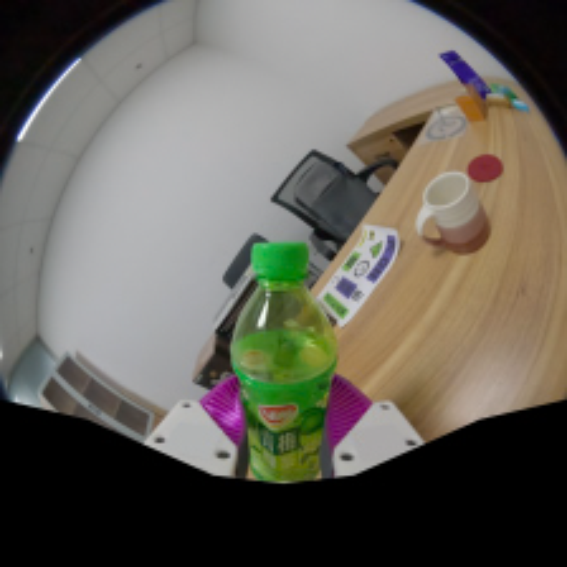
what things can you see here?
there's a green drink bottle, a mug, a dark red disc, a sheet of stickers, a desk and a black office chair.
The white mug near <451, 206> or the green plastic bottle near <282, 355>, which one's closer? Tell me briefly.
The green plastic bottle is nearer.
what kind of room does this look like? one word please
office
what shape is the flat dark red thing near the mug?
it's round, like a flat disc.
Find the distance between the spot at <363, 231> and the green plastic bottle near <282, 355>. Report lengths in centimeters. A rough figure will do. Tell me briefly.
Roughly 43 cm.
